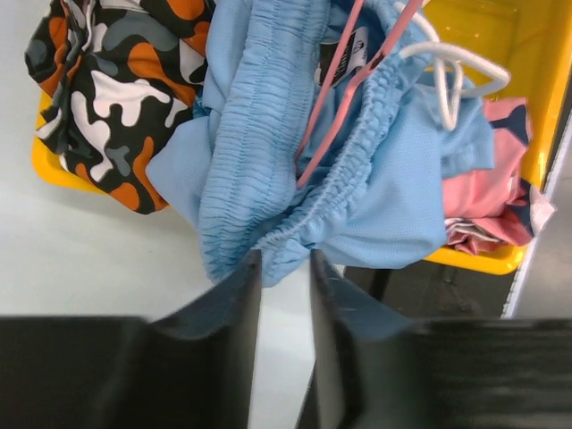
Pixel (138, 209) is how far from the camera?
0.231 metres
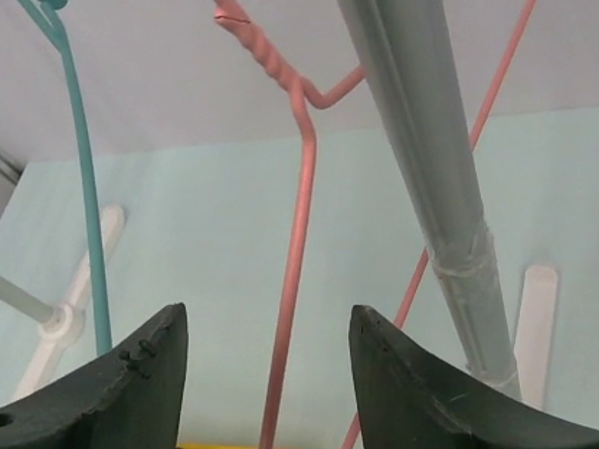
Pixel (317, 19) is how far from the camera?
0.631 metres
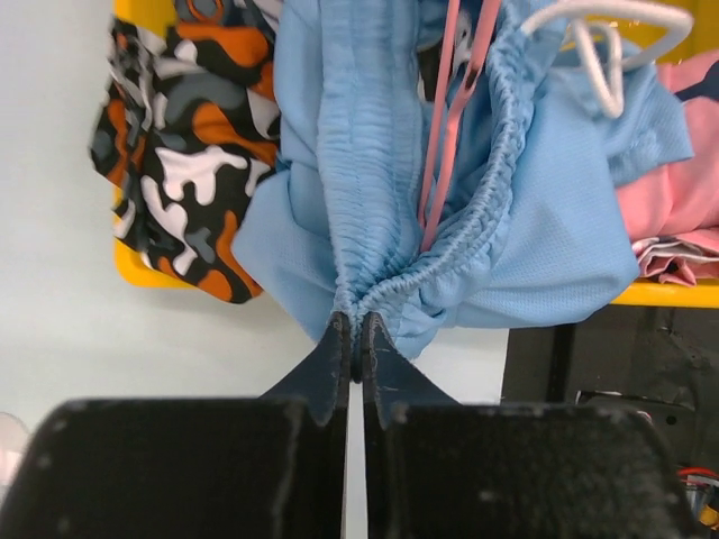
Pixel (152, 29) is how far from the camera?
0.278 metres
